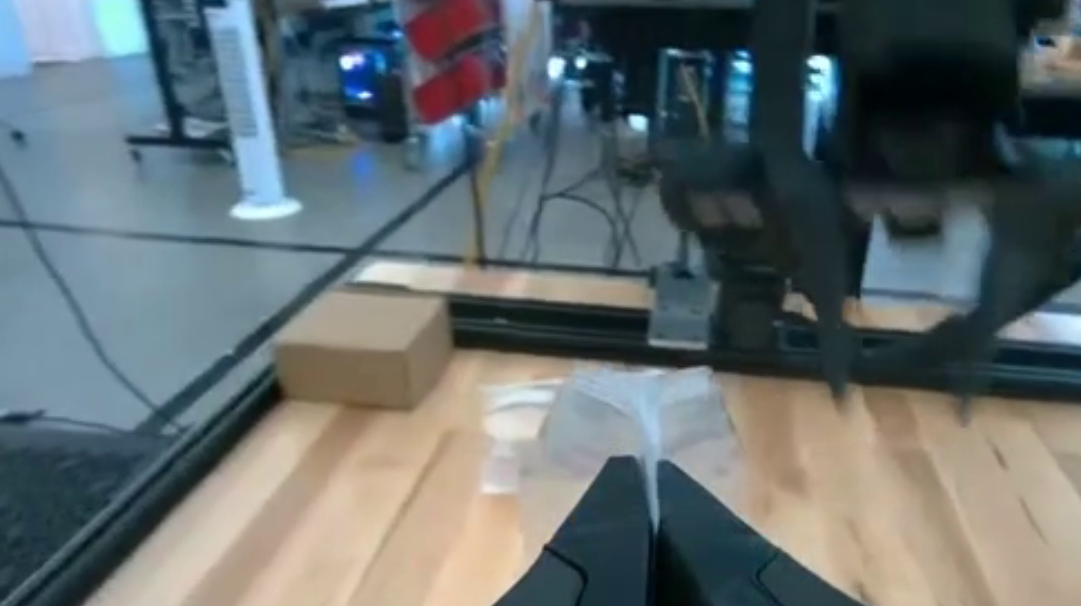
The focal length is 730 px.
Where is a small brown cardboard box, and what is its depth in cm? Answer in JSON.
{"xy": [364, 344], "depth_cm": 54.7}
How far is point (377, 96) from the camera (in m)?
4.443
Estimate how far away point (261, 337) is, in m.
2.337
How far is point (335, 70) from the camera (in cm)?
459.9
